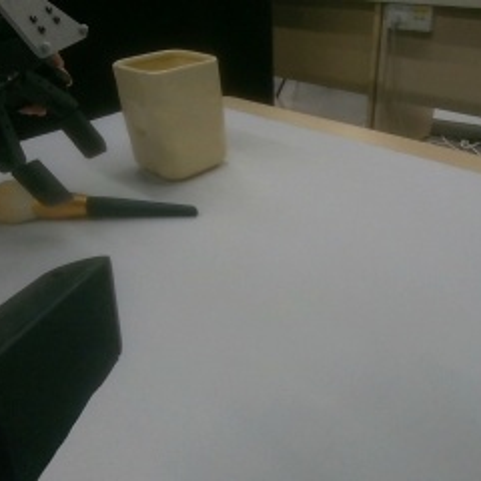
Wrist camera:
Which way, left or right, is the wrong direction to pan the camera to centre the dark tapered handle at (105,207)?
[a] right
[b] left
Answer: a
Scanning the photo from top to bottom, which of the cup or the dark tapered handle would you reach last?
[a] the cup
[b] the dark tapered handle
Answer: b
